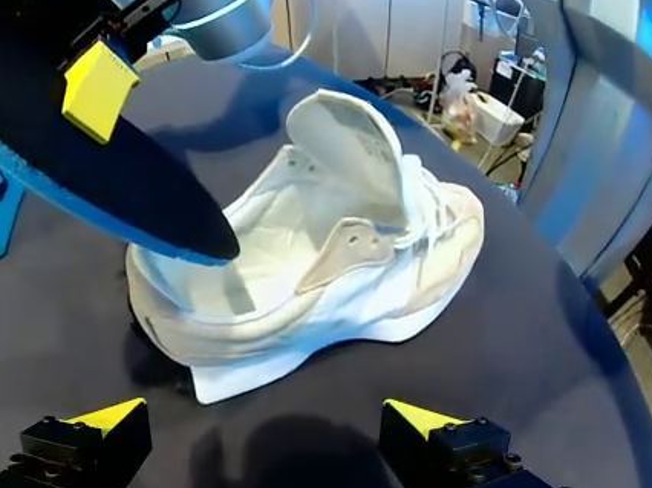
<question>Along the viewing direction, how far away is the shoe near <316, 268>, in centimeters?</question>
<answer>15.7 cm</answer>
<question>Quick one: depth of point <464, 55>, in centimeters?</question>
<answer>214.2 cm</answer>
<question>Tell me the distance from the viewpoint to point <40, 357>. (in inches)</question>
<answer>7.8 in</answer>
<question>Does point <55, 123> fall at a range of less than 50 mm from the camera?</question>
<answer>nope</answer>
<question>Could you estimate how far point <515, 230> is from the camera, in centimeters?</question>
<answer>33.4 cm</answer>
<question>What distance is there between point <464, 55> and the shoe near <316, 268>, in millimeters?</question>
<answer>2785 mm</answer>
